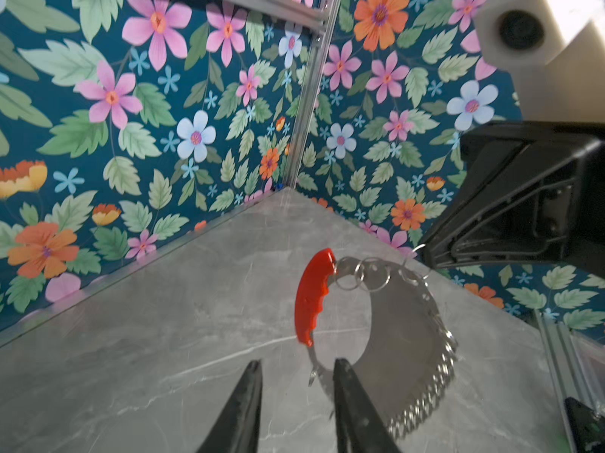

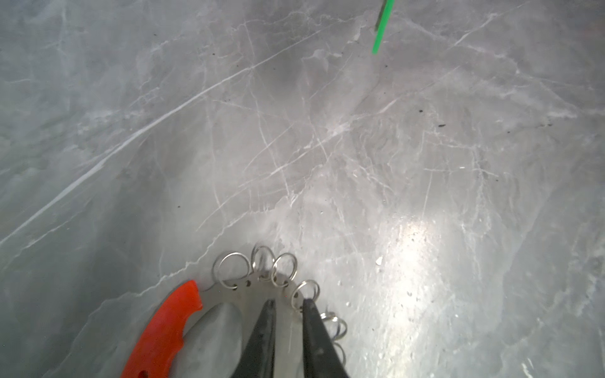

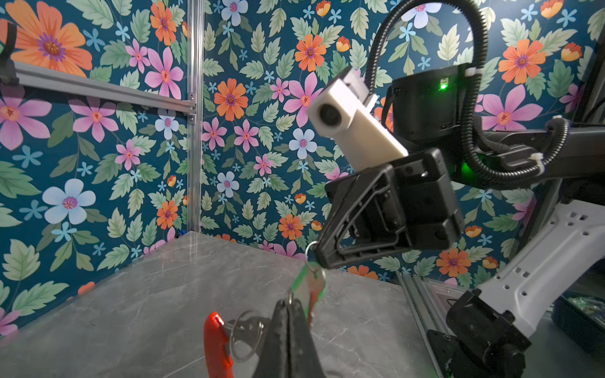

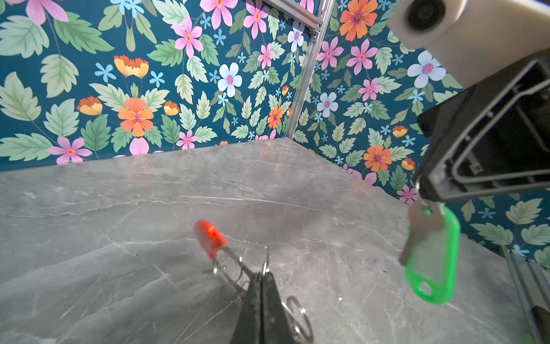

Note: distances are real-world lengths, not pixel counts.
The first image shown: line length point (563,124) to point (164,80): 0.45 m
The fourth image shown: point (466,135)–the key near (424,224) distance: 0.05 m
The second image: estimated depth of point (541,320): 0.15 m
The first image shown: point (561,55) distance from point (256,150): 0.57 m
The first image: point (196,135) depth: 0.47 m
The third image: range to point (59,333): 0.36 m
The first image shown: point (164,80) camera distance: 0.38 m
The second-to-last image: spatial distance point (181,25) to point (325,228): 0.75 m
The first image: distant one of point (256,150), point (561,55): Point (256,150)
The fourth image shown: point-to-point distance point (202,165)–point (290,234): 0.27 m
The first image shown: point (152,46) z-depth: 0.34 m
